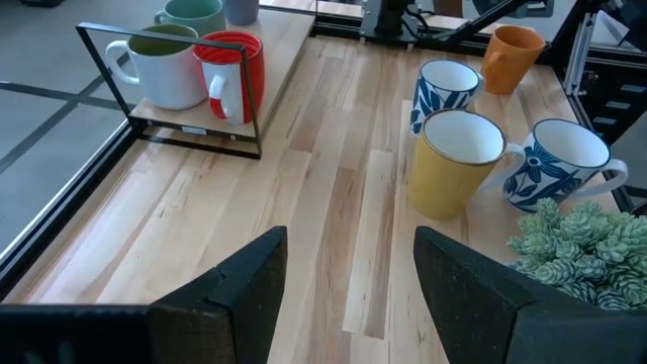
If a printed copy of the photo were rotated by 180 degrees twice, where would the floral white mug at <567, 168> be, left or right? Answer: right
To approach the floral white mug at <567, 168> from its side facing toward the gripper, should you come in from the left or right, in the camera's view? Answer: left
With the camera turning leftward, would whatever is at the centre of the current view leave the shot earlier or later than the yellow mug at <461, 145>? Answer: later
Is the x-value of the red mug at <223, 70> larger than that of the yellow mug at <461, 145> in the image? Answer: no
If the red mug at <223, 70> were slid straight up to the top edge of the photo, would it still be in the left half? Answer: yes
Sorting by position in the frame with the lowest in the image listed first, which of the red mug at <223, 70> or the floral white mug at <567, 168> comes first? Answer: the floral white mug
